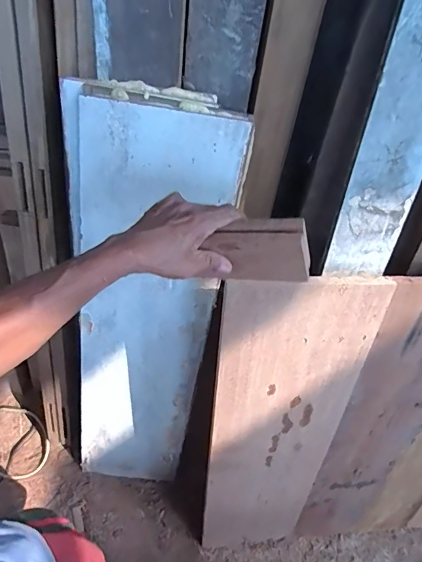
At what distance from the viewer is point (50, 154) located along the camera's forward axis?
2.429 ft

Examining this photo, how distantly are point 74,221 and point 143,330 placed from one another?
283 mm

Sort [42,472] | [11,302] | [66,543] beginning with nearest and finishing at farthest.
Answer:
[11,302] → [66,543] → [42,472]

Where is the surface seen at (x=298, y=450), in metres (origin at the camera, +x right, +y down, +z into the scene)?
(0.204, 0.395, 0.887)

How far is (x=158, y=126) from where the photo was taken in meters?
0.62

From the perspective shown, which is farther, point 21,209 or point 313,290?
point 21,209

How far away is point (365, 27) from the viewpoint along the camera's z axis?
58.7 cm

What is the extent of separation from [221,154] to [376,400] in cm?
58.5

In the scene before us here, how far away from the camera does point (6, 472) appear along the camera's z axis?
1.17 metres

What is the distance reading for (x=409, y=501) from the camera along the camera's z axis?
3.638 ft

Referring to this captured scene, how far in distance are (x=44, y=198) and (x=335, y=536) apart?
4.208ft

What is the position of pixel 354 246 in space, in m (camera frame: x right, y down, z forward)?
(0.244, -0.058, 0.646)

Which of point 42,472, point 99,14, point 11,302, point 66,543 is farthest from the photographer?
point 42,472

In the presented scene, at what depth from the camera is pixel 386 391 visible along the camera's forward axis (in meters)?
0.77

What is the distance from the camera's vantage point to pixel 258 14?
59.7cm

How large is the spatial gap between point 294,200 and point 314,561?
1083 millimetres

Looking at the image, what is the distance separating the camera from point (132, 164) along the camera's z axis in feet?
2.14

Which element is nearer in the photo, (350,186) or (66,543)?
(350,186)

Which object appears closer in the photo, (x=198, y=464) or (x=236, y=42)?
(x=236, y=42)

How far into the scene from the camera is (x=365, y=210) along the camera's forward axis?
0.61m

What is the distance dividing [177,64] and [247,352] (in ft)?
1.63

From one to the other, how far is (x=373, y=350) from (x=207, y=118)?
506 millimetres

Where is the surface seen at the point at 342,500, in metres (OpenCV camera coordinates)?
(0.363, 0.605, 1.052)
